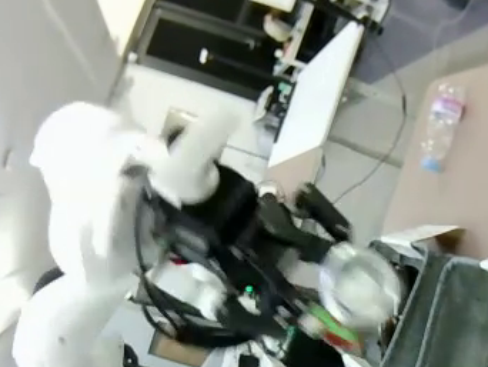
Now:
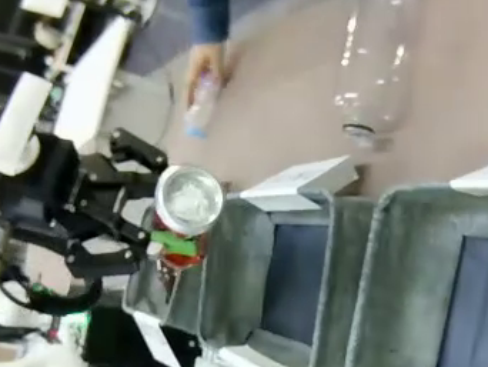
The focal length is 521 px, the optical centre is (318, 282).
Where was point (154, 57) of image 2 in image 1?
[387, 64]
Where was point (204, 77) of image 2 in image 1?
[443, 104]
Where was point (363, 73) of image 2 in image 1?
out of view
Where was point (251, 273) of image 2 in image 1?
[478, 342]
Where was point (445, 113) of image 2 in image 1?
out of view
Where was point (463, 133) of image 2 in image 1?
out of view
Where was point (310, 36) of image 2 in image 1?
out of view
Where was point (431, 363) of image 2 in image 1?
out of view
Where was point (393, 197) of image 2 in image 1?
out of view
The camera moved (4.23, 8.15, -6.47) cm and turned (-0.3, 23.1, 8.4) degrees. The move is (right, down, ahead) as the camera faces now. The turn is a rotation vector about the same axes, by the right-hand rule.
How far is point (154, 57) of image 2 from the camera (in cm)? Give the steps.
Match in image 1: (387, 64)
Lens distortion: too large to triangulate
Estimated depth ≈ 391.4 cm
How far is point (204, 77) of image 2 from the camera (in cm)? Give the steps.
Match in image 1: (443, 104)
Lens distortion: too large to triangulate
Estimated depth ≈ 98.9 cm
